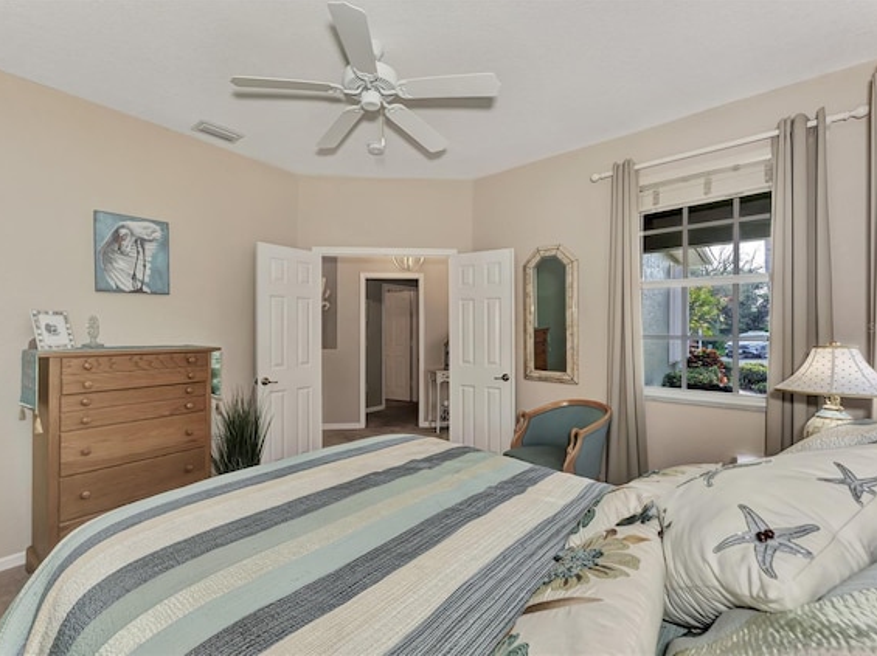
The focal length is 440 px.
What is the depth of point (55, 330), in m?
2.601
